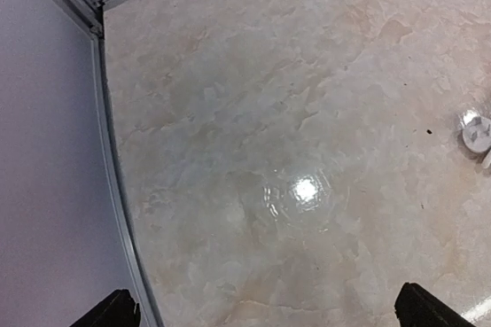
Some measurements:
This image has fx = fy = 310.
Input: How deep is the white power strip relative to the fingertips, in the gripper's pointing direction? Tell me briefly.
Output: 0.161m ahead.
Input: For the next grasp on the white power strip, shift left or shift right? Tell me briefly.
Output: The answer is right.
